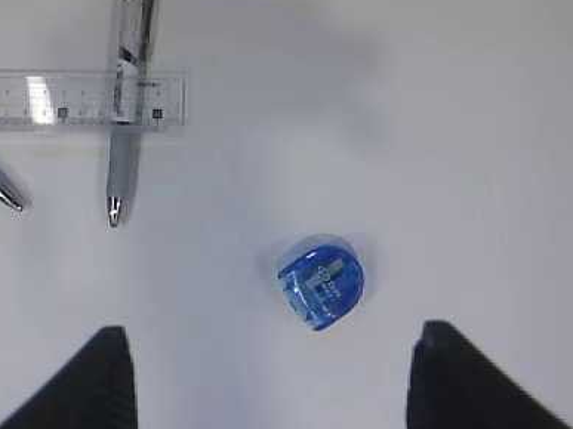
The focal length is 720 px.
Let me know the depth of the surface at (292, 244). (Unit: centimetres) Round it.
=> 38 centimetres
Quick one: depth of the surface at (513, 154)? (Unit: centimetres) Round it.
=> 38 centimetres
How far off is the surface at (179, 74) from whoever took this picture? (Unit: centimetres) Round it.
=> 39 centimetres
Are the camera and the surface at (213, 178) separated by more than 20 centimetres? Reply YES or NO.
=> YES
